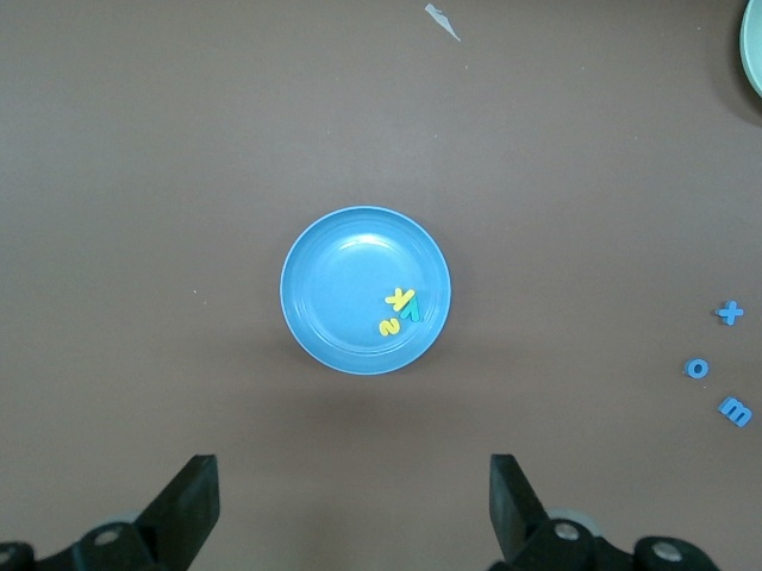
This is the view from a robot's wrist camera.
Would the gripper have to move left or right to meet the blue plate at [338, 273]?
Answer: For the blue plate at [338, 273], it's left.
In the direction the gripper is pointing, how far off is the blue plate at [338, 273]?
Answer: Estimated 39.1 cm.
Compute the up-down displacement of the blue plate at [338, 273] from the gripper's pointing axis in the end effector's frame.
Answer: Jog 4.9 cm up.
